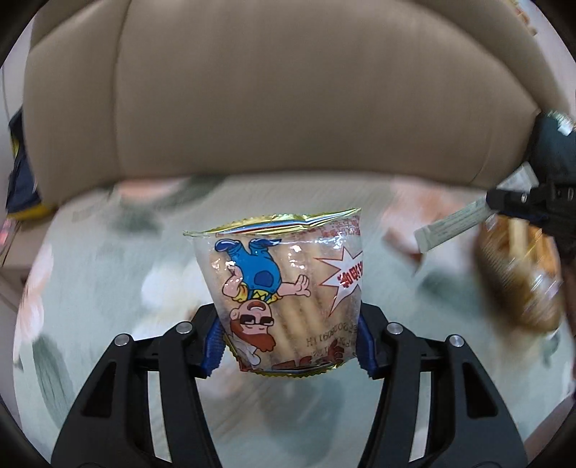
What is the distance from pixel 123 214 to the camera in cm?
24.4

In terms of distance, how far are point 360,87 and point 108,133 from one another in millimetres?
343

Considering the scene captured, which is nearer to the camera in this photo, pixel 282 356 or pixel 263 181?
pixel 282 356

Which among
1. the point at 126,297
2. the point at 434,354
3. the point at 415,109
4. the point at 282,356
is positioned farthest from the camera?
the point at 415,109

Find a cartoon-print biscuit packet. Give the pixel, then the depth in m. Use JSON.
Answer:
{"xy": [284, 284], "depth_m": 0.082}

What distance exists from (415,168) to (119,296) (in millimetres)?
451

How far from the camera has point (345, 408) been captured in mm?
136

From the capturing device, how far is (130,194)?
0.875 feet

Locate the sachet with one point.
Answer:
(450,225)

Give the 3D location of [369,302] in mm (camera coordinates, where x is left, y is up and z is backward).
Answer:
(-84, -69, -204)

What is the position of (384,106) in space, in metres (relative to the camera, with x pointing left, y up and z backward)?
(-0.131, 0.169, -0.239)

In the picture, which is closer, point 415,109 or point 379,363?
point 379,363

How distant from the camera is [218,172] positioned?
11.13 inches

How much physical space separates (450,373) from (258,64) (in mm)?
289

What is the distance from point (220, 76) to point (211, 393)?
0.31 metres

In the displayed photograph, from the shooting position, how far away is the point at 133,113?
204 mm

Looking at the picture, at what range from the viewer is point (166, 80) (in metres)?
0.19

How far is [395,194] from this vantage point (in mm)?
314

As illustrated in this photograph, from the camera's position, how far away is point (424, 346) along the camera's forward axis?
0.07 m
